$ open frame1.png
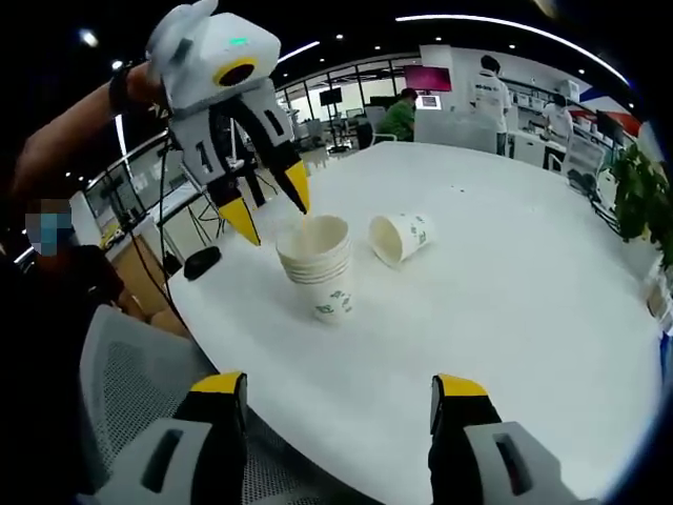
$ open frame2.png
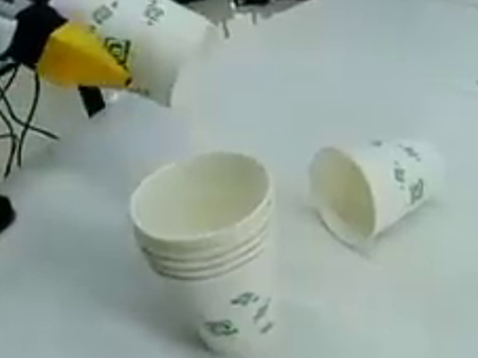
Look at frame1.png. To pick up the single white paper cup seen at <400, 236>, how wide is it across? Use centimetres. 6.7 centimetres
